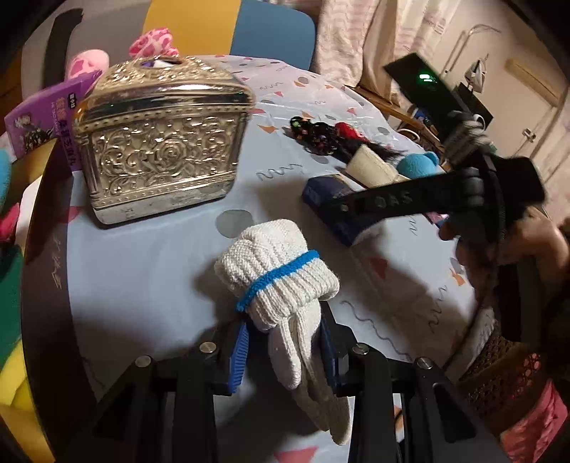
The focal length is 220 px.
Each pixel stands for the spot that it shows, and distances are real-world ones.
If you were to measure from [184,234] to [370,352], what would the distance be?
139mm

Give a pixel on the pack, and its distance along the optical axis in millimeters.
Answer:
(320, 190), 187 millimeters

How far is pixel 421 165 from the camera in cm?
26.3

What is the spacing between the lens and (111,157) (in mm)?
91

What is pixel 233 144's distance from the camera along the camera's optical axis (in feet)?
0.46

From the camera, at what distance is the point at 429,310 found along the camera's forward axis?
0.17 meters

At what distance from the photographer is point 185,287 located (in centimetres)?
12.6

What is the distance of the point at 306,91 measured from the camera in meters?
0.43

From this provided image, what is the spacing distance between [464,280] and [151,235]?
1.158 feet

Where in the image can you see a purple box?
(46, 118)

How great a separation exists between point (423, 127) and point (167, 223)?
137.2cm

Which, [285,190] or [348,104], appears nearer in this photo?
[285,190]

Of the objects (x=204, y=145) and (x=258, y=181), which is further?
(x=258, y=181)

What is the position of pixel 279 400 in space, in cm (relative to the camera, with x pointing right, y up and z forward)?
(-0.2, -8.4, 10.2)

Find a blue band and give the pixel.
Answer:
[275,275]

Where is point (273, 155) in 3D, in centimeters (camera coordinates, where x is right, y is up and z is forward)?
(-1.1, 11.4, 24.7)

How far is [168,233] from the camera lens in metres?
0.14

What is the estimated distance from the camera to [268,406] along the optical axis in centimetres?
9.8

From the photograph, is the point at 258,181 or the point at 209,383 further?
the point at 258,181

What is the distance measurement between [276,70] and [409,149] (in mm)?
417
